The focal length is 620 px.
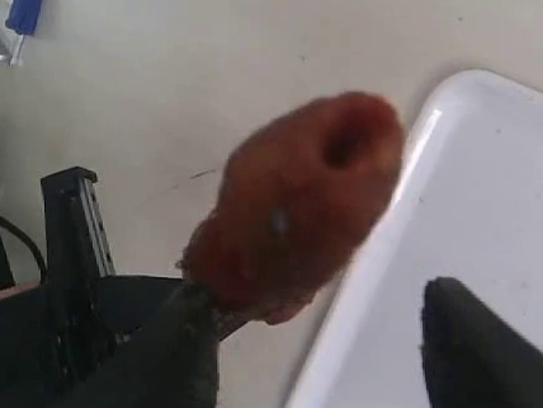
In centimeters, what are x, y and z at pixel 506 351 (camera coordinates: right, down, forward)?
(3.3, 2.1, 8.9)

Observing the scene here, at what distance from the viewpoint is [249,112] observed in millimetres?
487

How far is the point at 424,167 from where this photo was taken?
32.6 centimetres

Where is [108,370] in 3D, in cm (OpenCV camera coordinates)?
(-2.2, 2.3, 9.1)

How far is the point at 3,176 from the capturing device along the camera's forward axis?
1111 mm

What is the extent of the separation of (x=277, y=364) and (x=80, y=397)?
34.0cm

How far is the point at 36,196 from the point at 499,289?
785 millimetres

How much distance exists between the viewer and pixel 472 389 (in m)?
0.092

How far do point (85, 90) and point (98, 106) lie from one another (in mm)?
65

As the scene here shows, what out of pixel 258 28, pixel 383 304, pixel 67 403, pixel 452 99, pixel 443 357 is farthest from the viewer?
pixel 258 28

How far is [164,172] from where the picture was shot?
59.7 cm

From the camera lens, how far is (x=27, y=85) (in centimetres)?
108.7

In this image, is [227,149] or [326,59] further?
[227,149]

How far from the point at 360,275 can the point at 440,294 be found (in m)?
0.245

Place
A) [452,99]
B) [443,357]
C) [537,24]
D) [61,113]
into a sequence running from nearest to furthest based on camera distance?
1. [443,357]
2. [537,24]
3. [452,99]
4. [61,113]

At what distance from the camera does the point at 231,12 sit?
1.752 ft

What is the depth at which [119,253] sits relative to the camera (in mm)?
651

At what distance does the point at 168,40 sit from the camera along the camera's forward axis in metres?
0.636

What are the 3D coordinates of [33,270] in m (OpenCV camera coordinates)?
(-0.325, 0.089, 0.893)

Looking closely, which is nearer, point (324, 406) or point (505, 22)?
point (505, 22)

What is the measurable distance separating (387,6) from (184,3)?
30.2cm

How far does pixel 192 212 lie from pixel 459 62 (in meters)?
0.287
